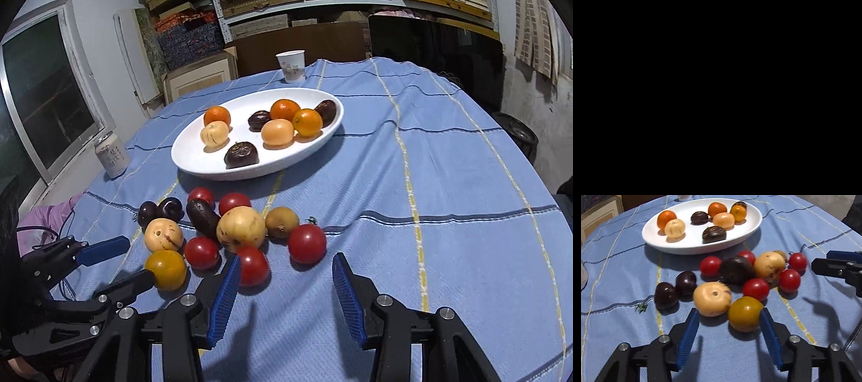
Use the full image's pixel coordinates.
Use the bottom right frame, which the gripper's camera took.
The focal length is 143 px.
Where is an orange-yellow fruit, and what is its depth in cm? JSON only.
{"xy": [745, 314], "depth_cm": 12.6}
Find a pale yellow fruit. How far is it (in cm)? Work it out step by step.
Position in the image: (712, 299)
Edge pixels: (694, 303), (731, 294)
Span in the image = sqrt((731 - 694)**2 + (303 - 294)**2) = 38 px
Real span ~ 4.0 cm
Distance = focal length * real span / span in the image = 143 * 4.0 / 38 = 15.1 cm
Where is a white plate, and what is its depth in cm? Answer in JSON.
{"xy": [749, 232], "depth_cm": 21.8}
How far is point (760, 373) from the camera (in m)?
0.11
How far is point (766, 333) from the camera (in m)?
0.10
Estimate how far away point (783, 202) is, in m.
0.43
